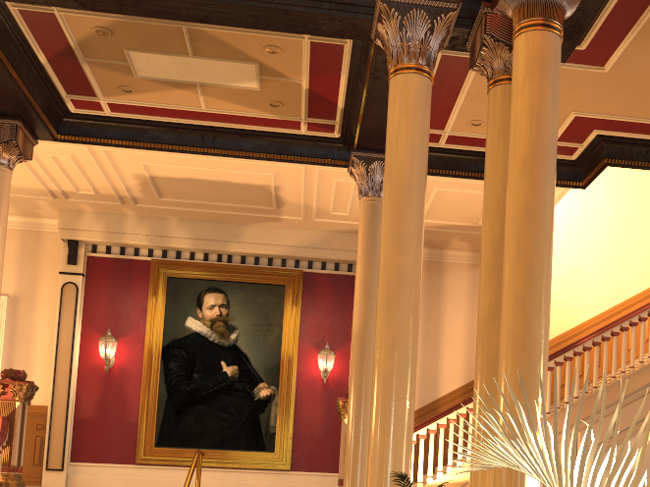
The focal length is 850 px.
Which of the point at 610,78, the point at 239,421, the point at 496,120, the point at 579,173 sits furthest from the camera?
the point at 239,421

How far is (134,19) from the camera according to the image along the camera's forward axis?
8.61m

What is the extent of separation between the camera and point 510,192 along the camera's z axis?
20.4 feet

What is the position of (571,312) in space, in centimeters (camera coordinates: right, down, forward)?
(449, 121, 1533)

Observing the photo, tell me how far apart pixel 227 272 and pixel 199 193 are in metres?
1.89

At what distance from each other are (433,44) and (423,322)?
8455mm

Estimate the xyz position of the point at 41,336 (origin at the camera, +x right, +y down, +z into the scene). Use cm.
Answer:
(-472, 159, 1488)

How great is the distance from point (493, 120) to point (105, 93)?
4.84 meters

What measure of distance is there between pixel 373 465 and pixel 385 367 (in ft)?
2.52

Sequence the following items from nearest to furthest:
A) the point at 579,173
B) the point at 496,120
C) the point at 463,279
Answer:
1. the point at 496,120
2. the point at 579,173
3. the point at 463,279

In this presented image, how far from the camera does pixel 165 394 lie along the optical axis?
1443cm

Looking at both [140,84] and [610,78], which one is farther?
[140,84]

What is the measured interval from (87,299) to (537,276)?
10.4m

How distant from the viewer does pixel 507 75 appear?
7.26 meters

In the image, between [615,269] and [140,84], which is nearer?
[140,84]

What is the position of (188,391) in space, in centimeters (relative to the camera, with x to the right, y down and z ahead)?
(-229, 247, 1445)

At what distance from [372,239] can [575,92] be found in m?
2.72

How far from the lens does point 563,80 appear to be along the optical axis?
898cm

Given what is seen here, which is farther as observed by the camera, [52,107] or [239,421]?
[239,421]

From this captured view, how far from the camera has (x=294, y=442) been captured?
14.3 metres

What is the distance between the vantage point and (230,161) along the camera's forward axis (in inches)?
480

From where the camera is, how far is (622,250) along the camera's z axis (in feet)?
51.4

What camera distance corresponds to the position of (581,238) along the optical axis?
15717mm
